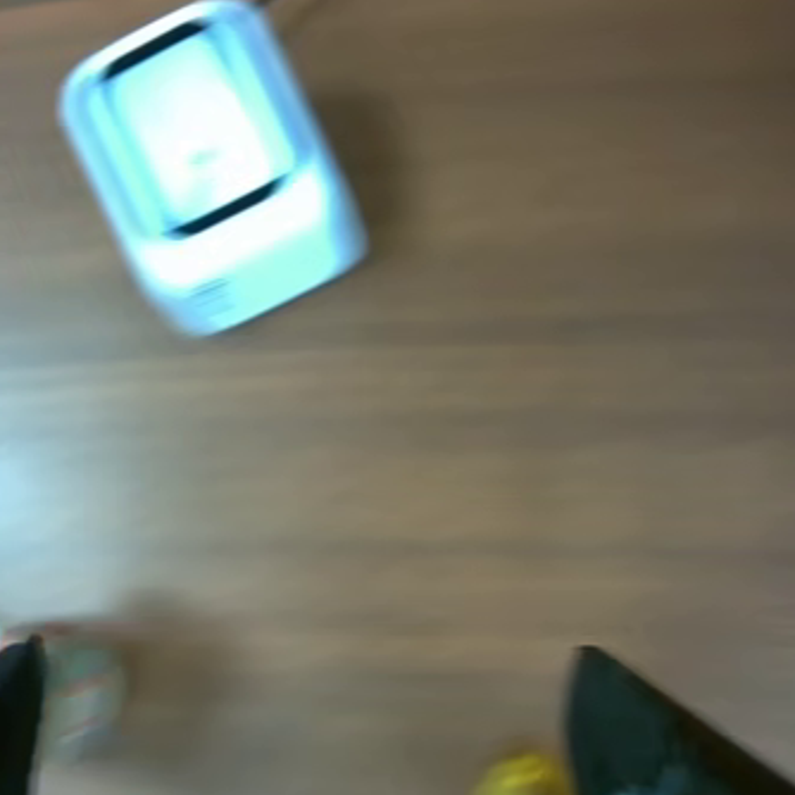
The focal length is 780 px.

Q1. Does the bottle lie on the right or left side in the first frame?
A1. right

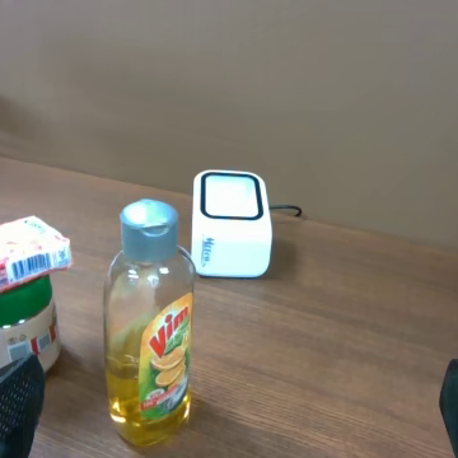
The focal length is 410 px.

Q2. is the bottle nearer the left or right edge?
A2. left

